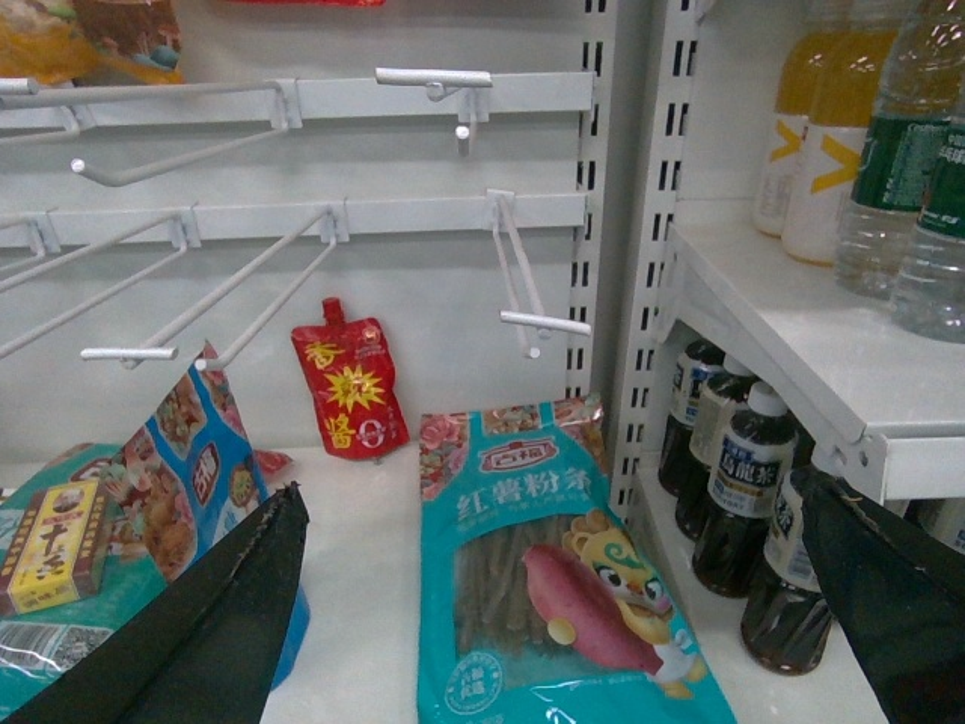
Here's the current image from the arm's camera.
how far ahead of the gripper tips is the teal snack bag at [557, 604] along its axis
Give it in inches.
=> 8.4 in forward.
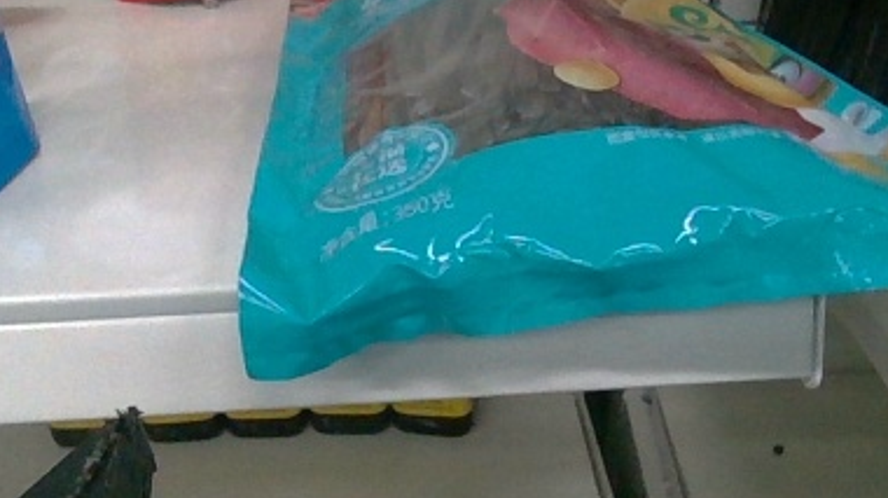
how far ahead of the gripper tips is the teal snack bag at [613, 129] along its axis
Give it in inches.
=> 6.4 in forward.
